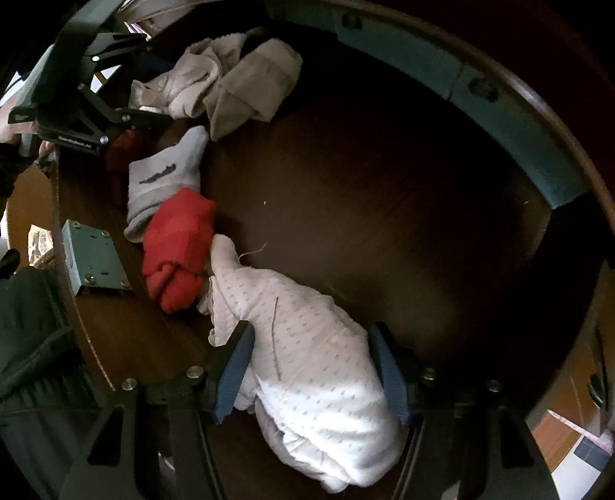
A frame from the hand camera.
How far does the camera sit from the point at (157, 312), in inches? The depth is 4.7 inches.
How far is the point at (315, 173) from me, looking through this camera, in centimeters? About 14.3 centimeters.
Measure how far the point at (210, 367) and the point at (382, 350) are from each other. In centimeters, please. Close to 6.9 centimeters.
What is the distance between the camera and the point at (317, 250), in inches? Roughly 5.4 inches from the viewpoint.
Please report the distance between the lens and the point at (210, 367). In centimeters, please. It's 7.5 centimeters away.
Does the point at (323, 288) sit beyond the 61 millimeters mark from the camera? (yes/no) Yes
